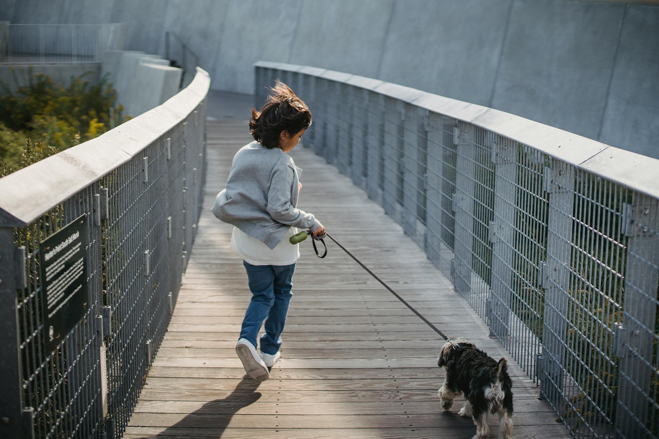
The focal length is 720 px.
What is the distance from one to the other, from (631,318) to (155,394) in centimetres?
247

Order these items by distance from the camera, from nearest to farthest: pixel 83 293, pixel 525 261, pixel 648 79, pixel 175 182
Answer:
pixel 83 293 < pixel 525 261 < pixel 175 182 < pixel 648 79

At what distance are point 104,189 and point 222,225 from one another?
500 centimetres

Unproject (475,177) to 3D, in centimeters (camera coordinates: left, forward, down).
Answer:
(-107, 525, -31)

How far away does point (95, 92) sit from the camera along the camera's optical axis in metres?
19.5

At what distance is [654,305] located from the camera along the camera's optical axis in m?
2.84

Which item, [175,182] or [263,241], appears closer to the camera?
[263,241]

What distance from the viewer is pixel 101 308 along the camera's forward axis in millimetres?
2926

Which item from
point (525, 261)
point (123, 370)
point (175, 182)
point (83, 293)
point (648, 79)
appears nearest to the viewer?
point (83, 293)

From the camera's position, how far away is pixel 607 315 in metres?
3.20

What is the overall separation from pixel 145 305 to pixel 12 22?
26582 mm

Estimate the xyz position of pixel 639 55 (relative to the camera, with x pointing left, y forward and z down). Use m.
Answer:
(-6.20, 14.34, -3.29)

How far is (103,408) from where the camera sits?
303 centimetres

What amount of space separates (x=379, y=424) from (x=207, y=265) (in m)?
3.16

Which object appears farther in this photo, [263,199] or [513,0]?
[513,0]

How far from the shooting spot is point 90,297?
9.08 ft

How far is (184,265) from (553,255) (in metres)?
3.33

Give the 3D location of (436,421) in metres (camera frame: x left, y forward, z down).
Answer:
(-0.55, 3.69, 1.04)

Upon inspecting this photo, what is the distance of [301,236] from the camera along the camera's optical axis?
3900mm

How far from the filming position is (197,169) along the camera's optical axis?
7.37 metres

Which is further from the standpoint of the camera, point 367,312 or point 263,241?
point 367,312

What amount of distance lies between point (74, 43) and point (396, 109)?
1959cm

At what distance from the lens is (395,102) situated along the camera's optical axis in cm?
778
